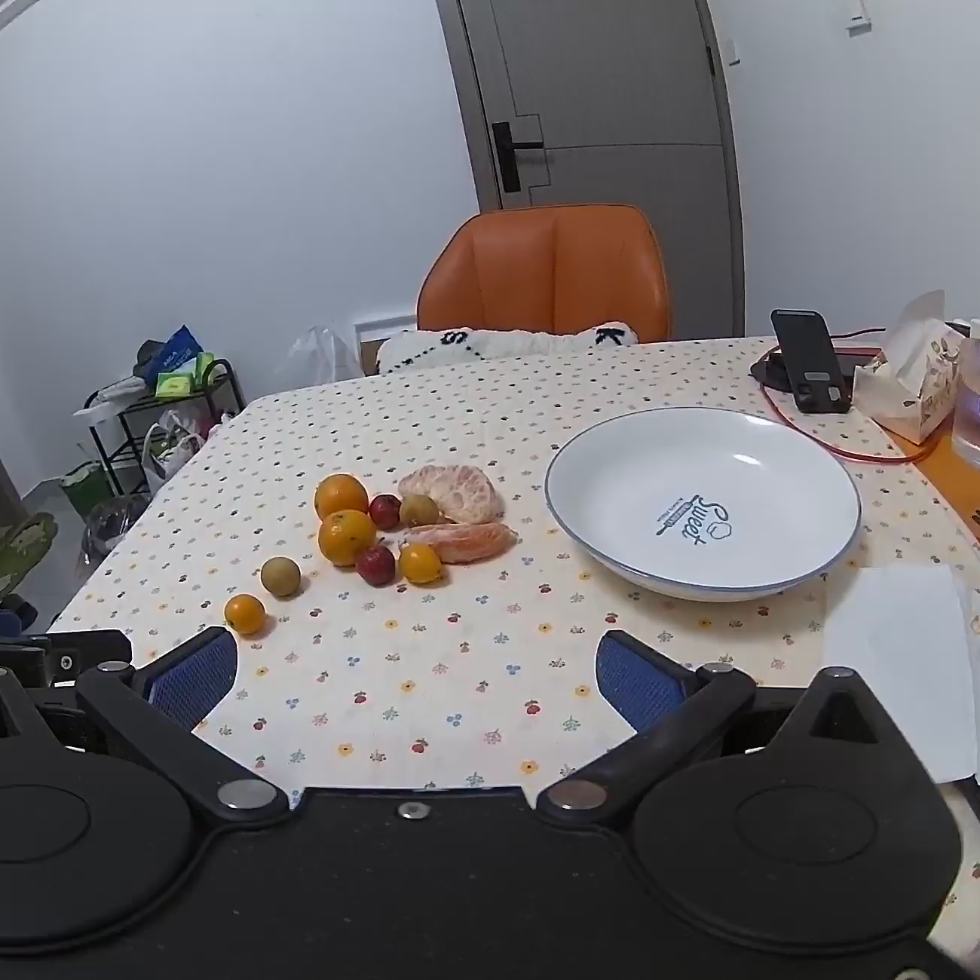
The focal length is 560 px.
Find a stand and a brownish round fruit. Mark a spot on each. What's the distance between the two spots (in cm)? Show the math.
Stand: at (809, 362), depth ~ 43.9 cm
Brownish round fruit: at (281, 575), depth ~ 35.7 cm
Offset across the image ~ 50.5 cm
Depth offset = 43.9 - 35.7 = 8.2 cm
Straight-line distance = sqrt(offset across the image**2 + depth offset**2) = sqrt(50.5**2 + 8.2**2) = 51.2 cm
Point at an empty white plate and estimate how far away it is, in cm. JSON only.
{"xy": [617, 468], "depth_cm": 38.6}
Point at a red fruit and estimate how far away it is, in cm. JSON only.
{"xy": [375, 564], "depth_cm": 35.1}
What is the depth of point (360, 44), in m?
1.371
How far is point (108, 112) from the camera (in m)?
1.513
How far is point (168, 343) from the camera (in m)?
1.906
